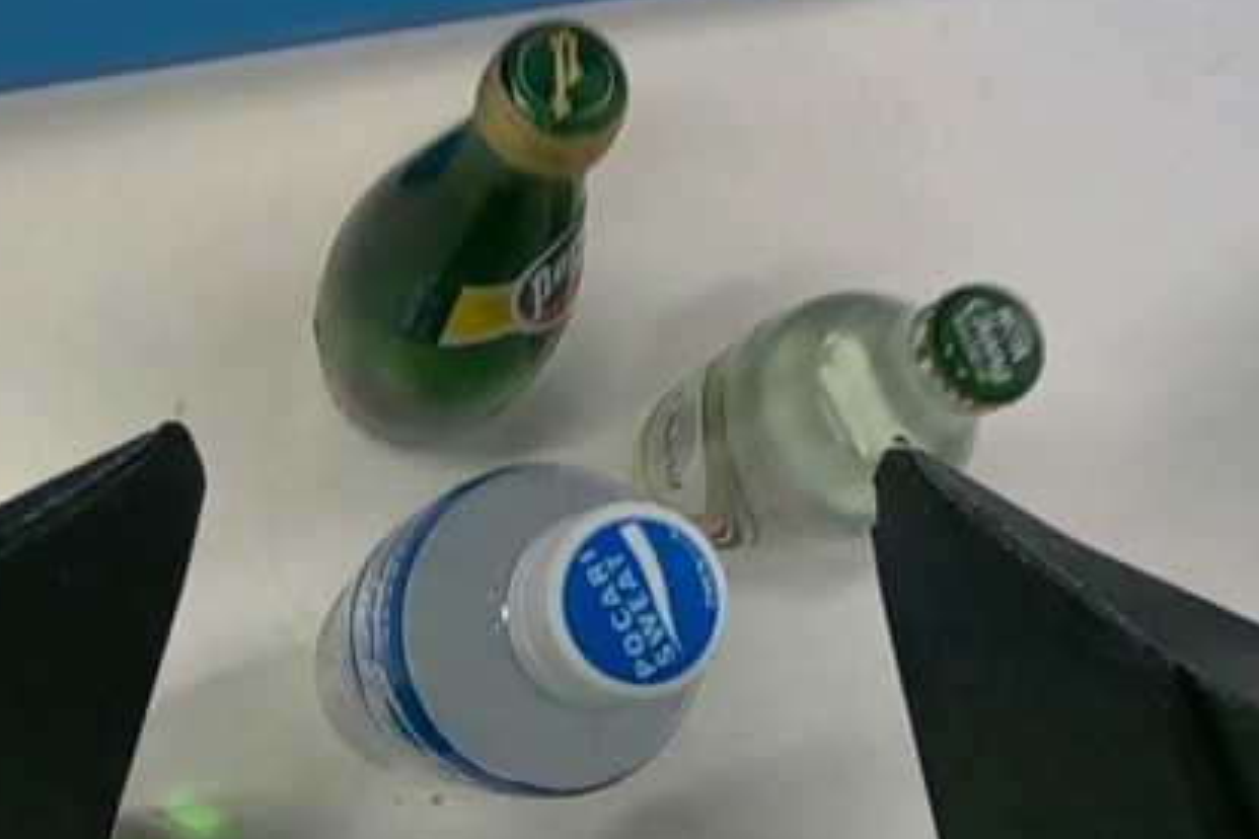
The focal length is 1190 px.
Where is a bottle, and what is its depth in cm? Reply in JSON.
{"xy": [518, 639], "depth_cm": 18.6}
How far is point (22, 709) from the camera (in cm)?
10.5
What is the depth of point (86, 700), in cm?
11.8
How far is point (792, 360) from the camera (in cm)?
29.9
